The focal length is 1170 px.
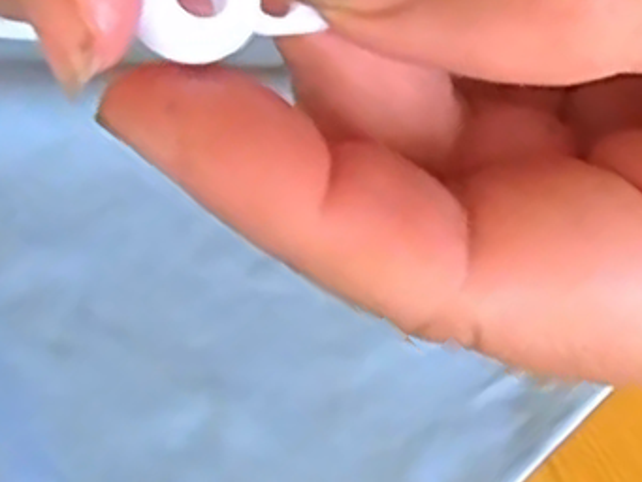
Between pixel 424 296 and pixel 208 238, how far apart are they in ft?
0.376

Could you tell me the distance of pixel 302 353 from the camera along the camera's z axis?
0.224 m

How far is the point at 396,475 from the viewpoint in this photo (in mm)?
218

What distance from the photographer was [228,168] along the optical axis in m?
0.118

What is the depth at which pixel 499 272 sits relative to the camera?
11.7 centimetres

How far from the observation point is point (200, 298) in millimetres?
227

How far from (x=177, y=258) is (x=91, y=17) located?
12.4 cm

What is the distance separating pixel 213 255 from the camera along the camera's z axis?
0.228 m

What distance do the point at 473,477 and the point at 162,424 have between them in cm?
5.8

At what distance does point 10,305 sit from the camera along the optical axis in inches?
8.95

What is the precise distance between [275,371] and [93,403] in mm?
35

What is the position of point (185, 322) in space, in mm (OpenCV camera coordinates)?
(-26, 16, 226)

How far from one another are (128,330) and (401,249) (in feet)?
0.388

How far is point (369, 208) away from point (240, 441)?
0.111 meters

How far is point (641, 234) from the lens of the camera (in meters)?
0.117

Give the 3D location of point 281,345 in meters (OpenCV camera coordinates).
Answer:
(-0.007, 0.020, 0.225)

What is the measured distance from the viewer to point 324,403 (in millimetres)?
222

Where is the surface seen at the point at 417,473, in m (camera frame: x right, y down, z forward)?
(0.018, 0.042, 0.217)
